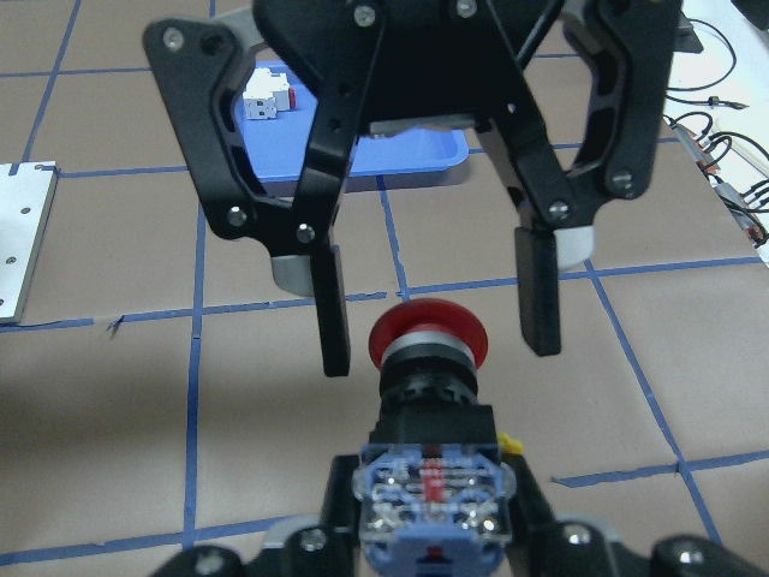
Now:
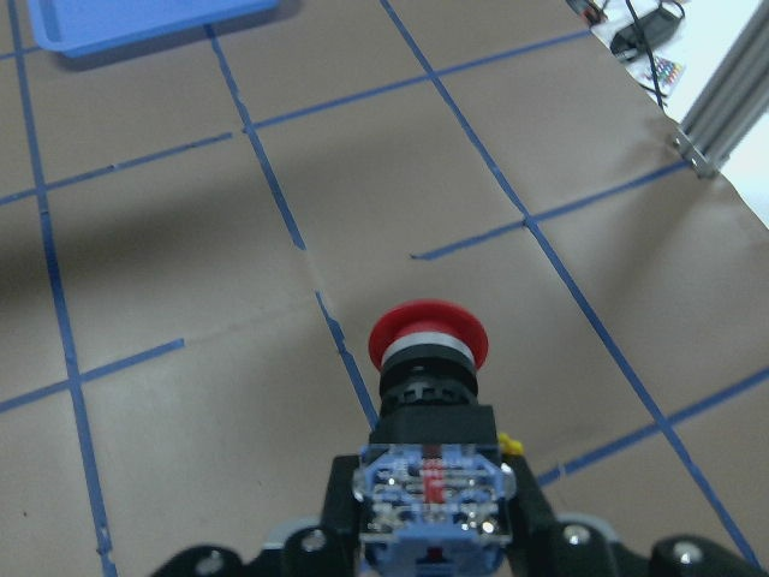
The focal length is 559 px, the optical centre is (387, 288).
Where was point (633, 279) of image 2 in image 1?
out of view
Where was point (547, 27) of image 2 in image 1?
[719, 242]
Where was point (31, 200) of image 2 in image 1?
[187, 321]
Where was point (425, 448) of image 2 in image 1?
moved
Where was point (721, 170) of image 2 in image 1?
out of view
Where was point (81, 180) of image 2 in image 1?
[236, 312]
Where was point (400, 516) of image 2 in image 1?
moved
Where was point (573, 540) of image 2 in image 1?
on the gripper
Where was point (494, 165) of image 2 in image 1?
[653, 387]
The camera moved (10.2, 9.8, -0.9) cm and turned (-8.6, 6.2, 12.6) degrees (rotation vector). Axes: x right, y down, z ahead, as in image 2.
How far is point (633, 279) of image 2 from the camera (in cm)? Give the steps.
Match in image 1: out of view, so can't triangulate
Depth by eye ~ 57.0 cm
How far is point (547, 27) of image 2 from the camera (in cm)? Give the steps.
Match in image 1: (719, 242)
Lens distortion: small
With the camera's turn undone = (719, 242) rotated by (8.6, -6.2, -12.6) degrees = (625, 97)
Shift in x = 625 - 547 = 78 px
Pixels from centre = 625 - 387 = 238 px
Depth = (focal length * move right - pixels from centre * move ahead) / shift = (559 * 10.2 - 238 * (-0.9)) / 78 = (5701.8 - (-214.2)) / 78 = 5916 / 78 = 75.8 cm
